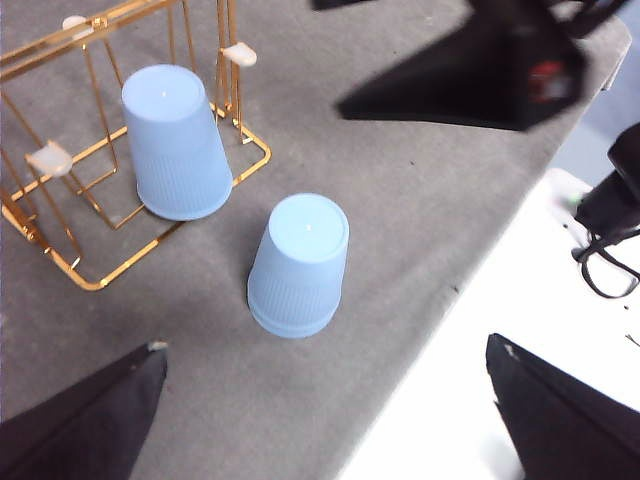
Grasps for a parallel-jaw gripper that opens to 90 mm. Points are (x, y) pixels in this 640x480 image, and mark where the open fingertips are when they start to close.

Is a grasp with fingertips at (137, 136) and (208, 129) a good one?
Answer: No

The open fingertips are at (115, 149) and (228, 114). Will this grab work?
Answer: Yes

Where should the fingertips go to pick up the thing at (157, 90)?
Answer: [[112, 136], [229, 125]]

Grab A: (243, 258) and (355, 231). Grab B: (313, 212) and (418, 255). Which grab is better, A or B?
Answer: A

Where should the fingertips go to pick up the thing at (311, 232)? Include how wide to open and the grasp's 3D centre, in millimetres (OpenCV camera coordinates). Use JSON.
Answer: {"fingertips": [[247, 243], [356, 270]], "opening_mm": 83, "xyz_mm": [-19, 12, 336]}

